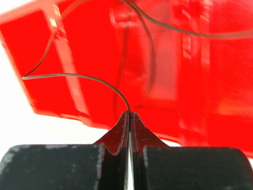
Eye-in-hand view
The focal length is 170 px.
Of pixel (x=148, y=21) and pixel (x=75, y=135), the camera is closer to pixel (x=148, y=21).
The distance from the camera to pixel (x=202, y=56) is 7 inches.
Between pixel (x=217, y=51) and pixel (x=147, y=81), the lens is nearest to pixel (x=217, y=51).
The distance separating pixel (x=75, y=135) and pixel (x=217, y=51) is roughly 12 inches.
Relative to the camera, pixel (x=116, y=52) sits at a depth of 8 inches.
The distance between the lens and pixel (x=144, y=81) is 9 inches.
